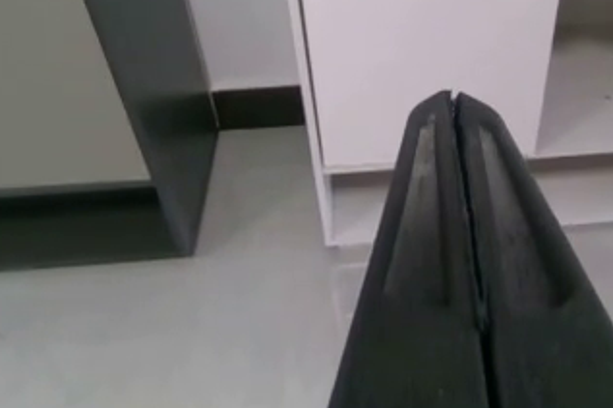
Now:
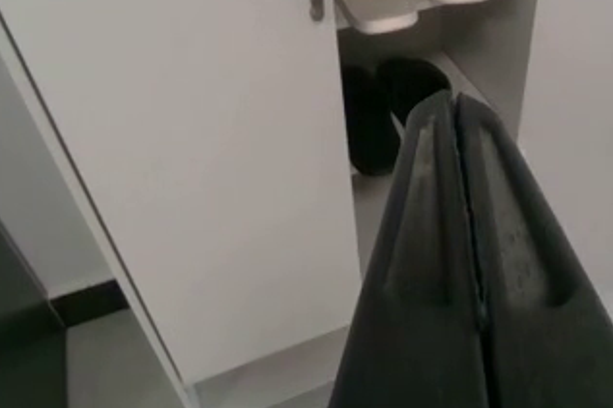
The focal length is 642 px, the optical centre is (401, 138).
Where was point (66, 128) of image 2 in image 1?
out of view
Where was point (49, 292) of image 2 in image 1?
[212, 85]
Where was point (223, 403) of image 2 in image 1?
[356, 228]
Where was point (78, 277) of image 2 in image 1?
[243, 78]
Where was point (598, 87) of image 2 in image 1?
out of view
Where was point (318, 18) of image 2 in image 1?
out of view
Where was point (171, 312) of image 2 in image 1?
[333, 60]
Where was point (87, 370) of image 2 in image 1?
[230, 171]
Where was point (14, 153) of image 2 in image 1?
out of view
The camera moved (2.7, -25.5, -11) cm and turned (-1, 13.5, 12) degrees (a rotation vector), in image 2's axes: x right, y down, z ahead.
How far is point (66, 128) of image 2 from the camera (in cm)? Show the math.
Same point in image 1: out of view, so can't triangulate
Depth by eye ≈ 52.5 cm
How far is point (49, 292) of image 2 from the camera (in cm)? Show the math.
Same point in image 1: (212, 85)
Lens distortion: small
Corrected for the turn = (212, 85) rotated by (1, -13.5, -12) degrees = (23, 129)
Disparity in y = 129 - 292 = -163 px
Pixels from centre = 129 - 138 = -9 px
Depth = (focal length × move down - pixels from centre × move ahead) / disparity = (642 × (-25.5) - (-9) × (-11)) / (-163) = (-16371 - 99) / (-163) = -16470 / (-163) = 101.0 cm
